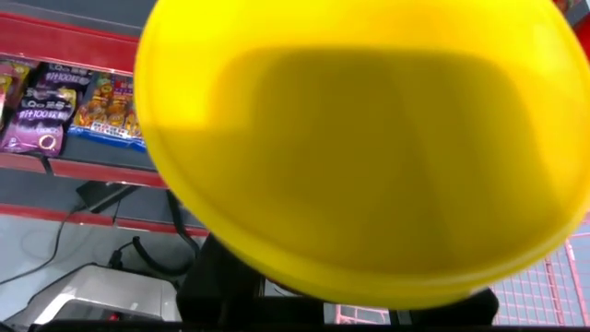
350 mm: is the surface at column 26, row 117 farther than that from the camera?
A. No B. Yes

B

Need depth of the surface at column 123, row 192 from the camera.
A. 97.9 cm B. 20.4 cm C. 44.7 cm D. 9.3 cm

A

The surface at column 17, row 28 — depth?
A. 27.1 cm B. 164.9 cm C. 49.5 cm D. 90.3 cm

A

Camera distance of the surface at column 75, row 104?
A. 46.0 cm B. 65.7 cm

B

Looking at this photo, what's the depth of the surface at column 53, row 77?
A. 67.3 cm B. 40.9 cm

A

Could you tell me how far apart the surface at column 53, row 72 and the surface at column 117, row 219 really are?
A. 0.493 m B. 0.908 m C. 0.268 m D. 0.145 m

A

